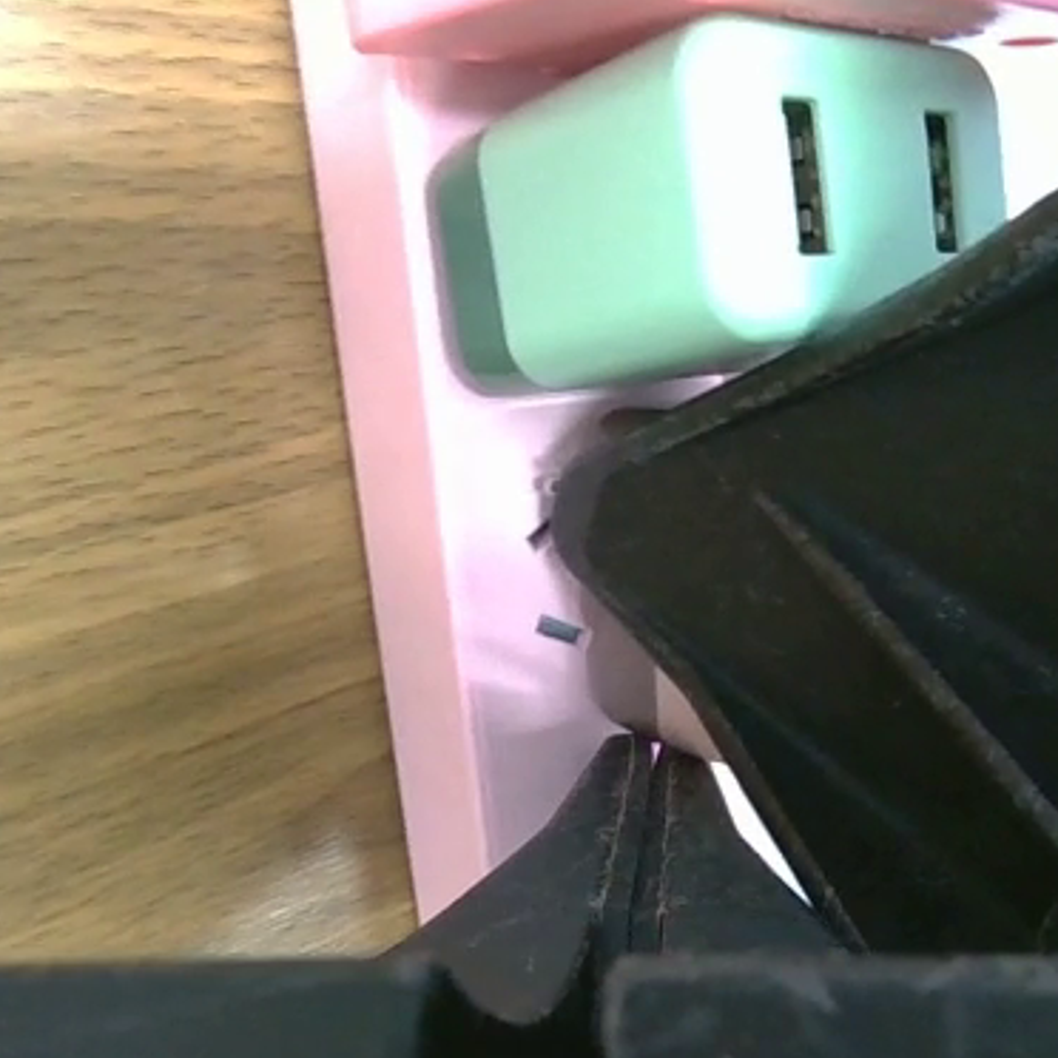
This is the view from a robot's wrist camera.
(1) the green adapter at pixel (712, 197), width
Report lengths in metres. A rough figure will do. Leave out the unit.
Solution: 0.03
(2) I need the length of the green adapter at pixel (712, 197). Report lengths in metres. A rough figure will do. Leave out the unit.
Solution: 0.06
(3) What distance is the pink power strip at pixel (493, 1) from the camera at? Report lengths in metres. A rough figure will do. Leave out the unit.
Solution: 0.09
